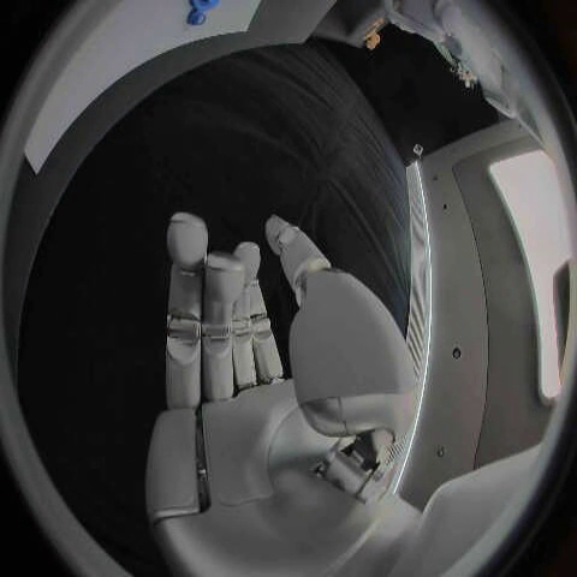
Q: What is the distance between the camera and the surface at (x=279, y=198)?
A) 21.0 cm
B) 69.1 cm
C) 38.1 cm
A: B
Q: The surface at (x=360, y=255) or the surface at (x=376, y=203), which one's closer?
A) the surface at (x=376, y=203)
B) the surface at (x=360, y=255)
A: B
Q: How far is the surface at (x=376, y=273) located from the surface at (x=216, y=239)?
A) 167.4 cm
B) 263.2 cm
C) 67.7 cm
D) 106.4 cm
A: D
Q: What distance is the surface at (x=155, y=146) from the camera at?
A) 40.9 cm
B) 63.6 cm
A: A
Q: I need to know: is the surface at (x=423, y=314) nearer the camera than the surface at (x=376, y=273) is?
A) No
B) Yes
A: A
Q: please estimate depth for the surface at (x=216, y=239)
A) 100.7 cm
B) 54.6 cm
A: B
